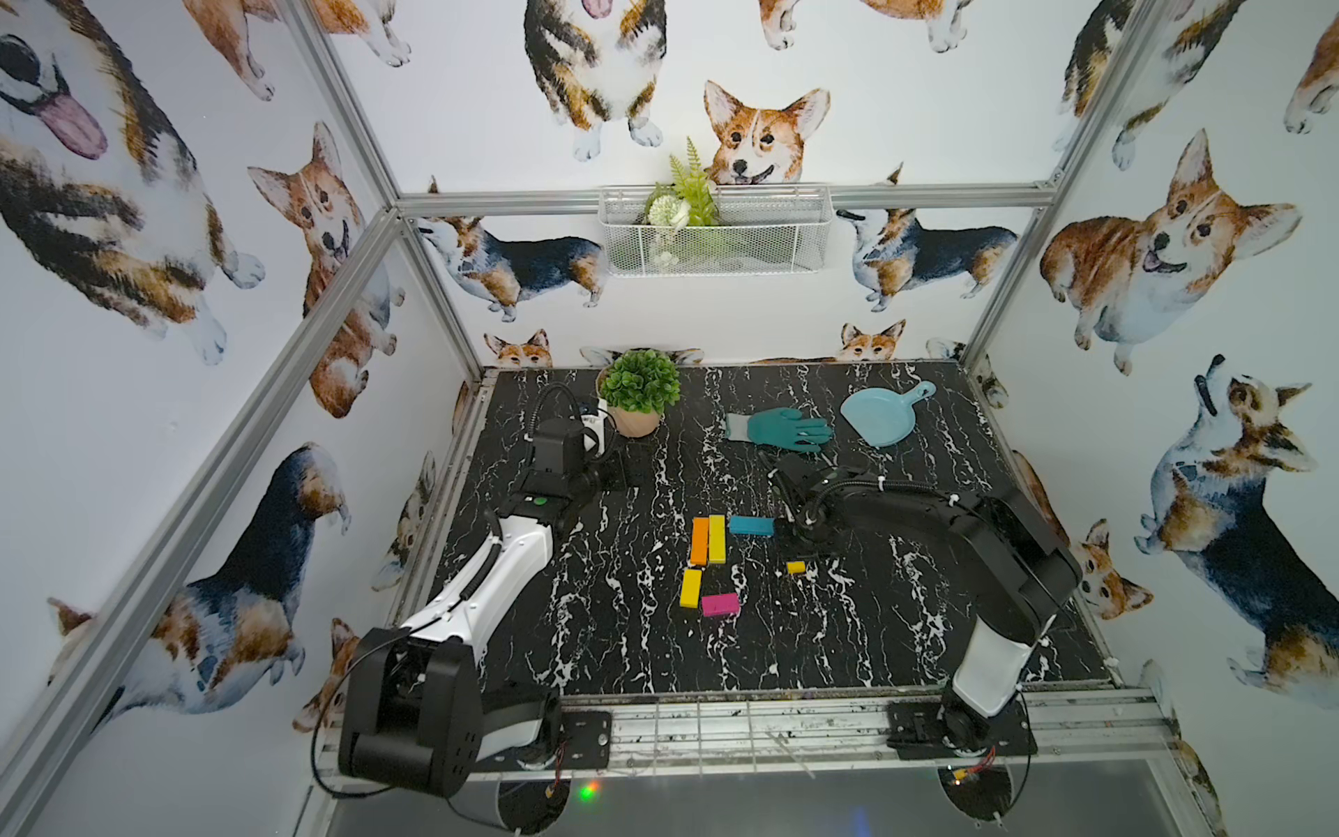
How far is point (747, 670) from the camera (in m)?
0.817
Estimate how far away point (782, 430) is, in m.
1.107
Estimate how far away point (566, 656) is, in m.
0.834
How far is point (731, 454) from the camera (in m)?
1.085
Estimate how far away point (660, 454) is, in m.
1.086
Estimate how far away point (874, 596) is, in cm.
89.0
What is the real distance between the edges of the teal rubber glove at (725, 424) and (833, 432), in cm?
22.9
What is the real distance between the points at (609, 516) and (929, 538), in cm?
60.6
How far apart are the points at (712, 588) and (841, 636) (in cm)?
22.4
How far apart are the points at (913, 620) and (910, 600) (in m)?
0.032
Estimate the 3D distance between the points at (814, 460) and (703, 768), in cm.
57.4
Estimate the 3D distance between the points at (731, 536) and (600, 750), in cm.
38.9
